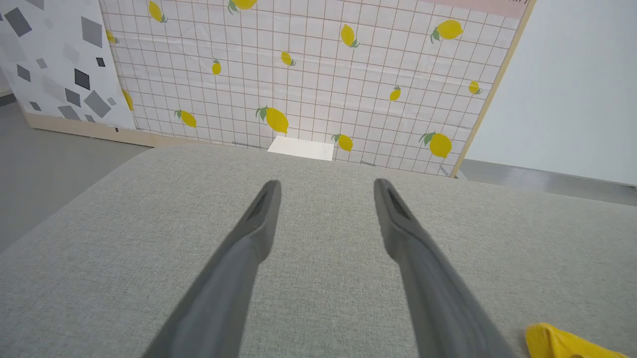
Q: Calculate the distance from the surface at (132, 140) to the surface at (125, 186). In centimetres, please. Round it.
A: approx. 91 centimetres
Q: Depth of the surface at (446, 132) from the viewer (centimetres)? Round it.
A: approx. 83 centimetres
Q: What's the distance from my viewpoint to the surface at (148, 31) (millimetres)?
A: approx. 756 millimetres
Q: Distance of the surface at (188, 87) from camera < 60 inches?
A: yes
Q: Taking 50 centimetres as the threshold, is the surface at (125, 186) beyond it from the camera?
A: no
